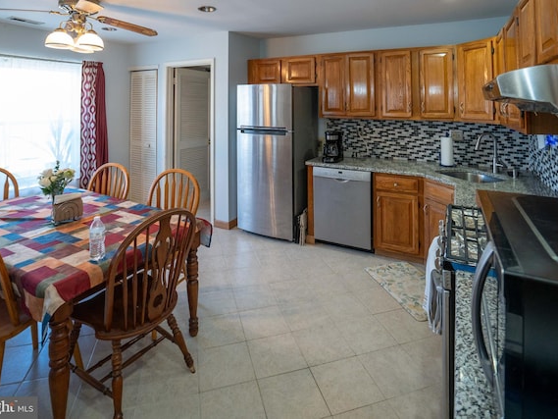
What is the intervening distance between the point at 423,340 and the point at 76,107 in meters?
4.67

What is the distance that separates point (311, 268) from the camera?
342 centimetres

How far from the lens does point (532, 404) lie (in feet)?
1.70

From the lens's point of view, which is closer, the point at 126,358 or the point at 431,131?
the point at 126,358

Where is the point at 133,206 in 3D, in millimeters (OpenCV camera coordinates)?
(-1060, -22, 2561)

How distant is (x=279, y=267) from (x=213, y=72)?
2.57m

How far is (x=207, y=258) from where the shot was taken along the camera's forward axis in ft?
12.0

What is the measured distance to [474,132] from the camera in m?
3.58

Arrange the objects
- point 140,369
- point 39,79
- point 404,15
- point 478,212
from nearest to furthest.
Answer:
point 478,212
point 140,369
point 404,15
point 39,79

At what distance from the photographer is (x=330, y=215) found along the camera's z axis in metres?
3.85

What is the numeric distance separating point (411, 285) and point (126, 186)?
8.67 feet

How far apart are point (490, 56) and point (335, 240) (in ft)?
7.28

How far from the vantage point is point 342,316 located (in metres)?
2.57

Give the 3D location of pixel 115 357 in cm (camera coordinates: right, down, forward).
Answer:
(-77, 70, 165)

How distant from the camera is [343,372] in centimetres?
198

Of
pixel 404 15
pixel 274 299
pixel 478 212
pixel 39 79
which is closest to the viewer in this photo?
pixel 478 212

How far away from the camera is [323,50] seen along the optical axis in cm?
424

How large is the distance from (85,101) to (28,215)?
2.73 meters

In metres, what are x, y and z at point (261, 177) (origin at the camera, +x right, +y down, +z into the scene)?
(-0.21, -0.38, 4.09)

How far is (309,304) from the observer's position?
2.74 meters

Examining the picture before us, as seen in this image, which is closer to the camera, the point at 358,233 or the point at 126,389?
the point at 126,389

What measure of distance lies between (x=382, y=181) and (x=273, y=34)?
2.31 m

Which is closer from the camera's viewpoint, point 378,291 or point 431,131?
point 378,291
